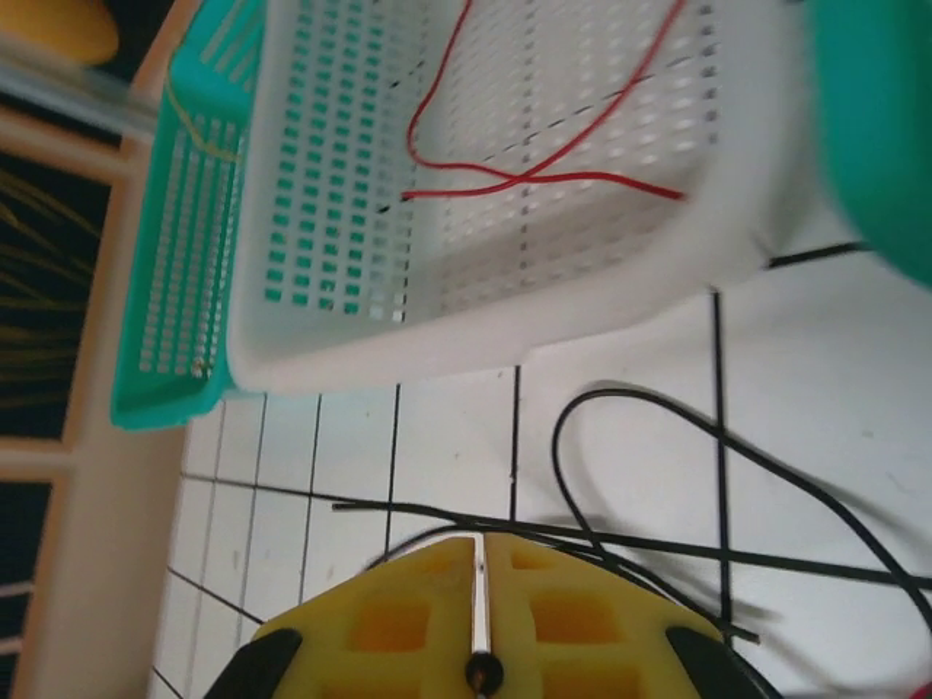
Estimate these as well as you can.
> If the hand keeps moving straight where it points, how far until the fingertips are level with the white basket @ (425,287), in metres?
0.249 m
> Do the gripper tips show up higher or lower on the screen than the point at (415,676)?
Higher
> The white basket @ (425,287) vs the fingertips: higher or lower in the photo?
Higher
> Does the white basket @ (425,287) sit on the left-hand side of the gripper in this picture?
Yes
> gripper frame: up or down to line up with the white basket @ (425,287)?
Down
